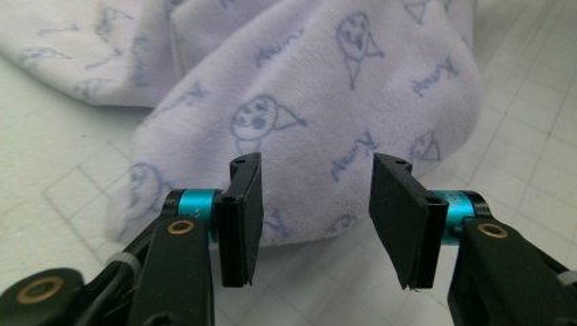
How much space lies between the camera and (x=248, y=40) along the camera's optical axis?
0.12 meters

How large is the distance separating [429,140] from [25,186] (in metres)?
0.20

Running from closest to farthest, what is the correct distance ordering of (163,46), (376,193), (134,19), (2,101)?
(376,193), (163,46), (2,101), (134,19)

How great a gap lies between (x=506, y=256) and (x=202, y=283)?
0.200 ft

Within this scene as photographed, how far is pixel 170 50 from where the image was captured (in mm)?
157

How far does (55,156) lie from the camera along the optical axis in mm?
160

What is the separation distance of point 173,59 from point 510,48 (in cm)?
22.2

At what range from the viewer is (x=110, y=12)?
0.22 metres

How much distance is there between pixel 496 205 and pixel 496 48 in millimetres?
126

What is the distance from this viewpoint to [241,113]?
0.12 m

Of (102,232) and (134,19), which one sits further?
(134,19)

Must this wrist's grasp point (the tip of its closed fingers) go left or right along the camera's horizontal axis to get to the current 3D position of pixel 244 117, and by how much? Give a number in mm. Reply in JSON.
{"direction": "left", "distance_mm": 28}

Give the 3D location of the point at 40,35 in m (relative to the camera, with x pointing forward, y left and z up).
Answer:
(0.213, 0.181, 0.093)

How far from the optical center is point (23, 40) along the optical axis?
0.21 meters

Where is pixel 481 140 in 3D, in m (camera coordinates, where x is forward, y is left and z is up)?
(0.162, -0.106, 0.012)

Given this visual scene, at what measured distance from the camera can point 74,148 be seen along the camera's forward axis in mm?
163

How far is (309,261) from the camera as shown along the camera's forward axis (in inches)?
5.09

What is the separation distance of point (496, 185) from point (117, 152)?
0.20 m

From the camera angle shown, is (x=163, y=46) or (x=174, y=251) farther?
(x=163, y=46)

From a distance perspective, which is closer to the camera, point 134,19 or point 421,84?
point 421,84

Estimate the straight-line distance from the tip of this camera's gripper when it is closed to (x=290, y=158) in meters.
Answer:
0.01

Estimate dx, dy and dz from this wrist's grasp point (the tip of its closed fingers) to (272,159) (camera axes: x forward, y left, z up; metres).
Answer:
(-0.002, 0.016, 0.009)

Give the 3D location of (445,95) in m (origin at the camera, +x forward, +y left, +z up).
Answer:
(0.142, -0.076, 0.033)

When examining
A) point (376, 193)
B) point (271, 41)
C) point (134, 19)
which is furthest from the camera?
point (134, 19)

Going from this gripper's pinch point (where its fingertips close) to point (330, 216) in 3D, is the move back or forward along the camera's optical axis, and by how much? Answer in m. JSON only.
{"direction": "forward", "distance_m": 0.021}

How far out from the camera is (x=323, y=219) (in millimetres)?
134

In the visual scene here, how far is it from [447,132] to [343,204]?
61 millimetres
